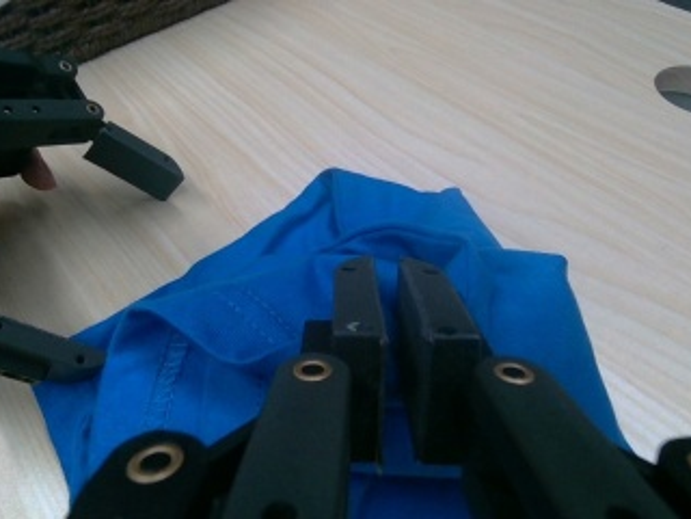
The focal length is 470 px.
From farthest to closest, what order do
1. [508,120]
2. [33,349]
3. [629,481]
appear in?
1. [508,120]
2. [33,349]
3. [629,481]

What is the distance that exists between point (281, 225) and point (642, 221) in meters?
0.17

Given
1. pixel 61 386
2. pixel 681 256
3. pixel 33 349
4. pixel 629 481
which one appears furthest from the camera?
pixel 681 256

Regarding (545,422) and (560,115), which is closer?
(545,422)

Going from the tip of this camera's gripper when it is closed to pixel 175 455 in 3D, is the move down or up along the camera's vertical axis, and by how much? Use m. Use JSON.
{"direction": "down", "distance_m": 0.018}

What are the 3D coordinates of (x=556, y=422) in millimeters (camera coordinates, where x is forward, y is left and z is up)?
(60, -27, -21)

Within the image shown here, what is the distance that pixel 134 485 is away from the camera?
0.05 metres

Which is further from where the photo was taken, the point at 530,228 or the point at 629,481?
the point at 530,228

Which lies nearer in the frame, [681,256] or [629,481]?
[629,481]

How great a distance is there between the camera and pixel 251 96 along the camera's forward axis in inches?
11.16

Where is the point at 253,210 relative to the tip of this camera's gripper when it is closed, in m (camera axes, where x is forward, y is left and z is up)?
(0.116, 0.052, 0.030)

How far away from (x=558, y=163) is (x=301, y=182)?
0.13 meters

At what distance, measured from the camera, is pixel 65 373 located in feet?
0.53

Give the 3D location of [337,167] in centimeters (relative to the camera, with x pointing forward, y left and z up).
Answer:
(22.4, 0.4, 4.4)

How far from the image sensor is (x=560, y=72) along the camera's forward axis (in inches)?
11.48

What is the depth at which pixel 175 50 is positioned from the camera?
1.035 feet

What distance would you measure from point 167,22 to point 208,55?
1.95 inches

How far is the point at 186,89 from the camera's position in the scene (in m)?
0.29

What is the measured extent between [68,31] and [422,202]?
0.25m

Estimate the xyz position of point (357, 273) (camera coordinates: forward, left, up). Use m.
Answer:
(0.112, -0.003, -0.003)

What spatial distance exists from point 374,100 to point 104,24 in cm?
18.5

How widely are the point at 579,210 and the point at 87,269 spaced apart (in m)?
0.23

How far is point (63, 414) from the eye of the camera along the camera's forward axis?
0.546 feet

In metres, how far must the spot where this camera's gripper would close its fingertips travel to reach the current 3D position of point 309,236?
0.10

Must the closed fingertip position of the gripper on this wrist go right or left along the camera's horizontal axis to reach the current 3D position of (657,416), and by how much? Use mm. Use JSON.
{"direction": "right", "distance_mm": 104}

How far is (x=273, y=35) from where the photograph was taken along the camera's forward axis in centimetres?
32.4

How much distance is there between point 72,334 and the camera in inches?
7.54
